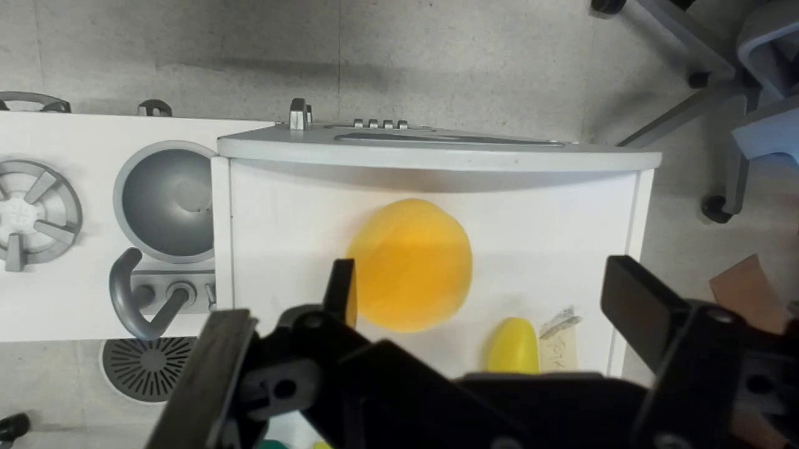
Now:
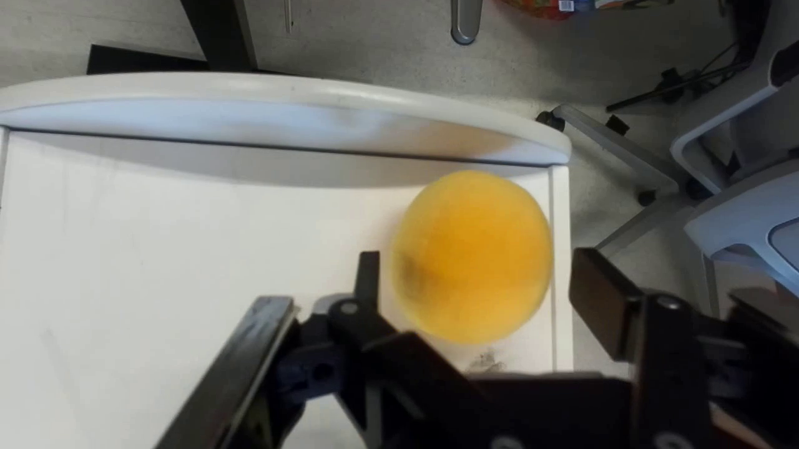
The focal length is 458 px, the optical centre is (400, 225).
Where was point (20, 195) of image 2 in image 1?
[244, 207]
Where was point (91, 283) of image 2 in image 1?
[298, 267]
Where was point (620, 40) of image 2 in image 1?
out of view
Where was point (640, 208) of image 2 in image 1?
[690, 91]
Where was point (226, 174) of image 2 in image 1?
[386, 185]
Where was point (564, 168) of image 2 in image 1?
[650, 170]
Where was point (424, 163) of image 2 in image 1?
hidden
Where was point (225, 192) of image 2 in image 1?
[386, 199]
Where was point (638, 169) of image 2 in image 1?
[694, 49]
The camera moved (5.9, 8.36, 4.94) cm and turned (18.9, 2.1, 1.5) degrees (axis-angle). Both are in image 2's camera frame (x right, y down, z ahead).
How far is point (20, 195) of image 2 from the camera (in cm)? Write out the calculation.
Same point in image 1: (244, 207)
Lens distortion: small
With the camera's turn undone = (244, 207) rotated by (-18.9, -2.1, -1.5) degrees = (219, 367)
Parallax in x = 219 - 20 = 199 px
Pixels from centre = 219 - 400 = -181 px
Depth = (focal length × move right - pixels from centre × move ahead) / parallax = (458 × 5.9 - (-181) × 4.94) / 199 = (2702.2 - (-894.14)) / 199 = 3596.34 / 199 = 18.1 cm
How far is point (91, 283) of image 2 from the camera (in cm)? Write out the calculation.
Same point in image 1: (298, 267)
Lens distortion: small
With the camera's turn undone = (298, 267) rotated by (-18.9, -2.1, -1.5) degrees = (273, 435)
Parallax in x = 273 - 91 = 182 px
Pixels from centre = 273 - 400 = -127 px
Depth = (focal length × move right - pixels from centre × move ahead) / parallax = (458 × 5.9 - (-127) × 4.94) / 182 = (2702.2 - (-627.38)) / 182 = 3329.58 / 182 = 18.3 cm
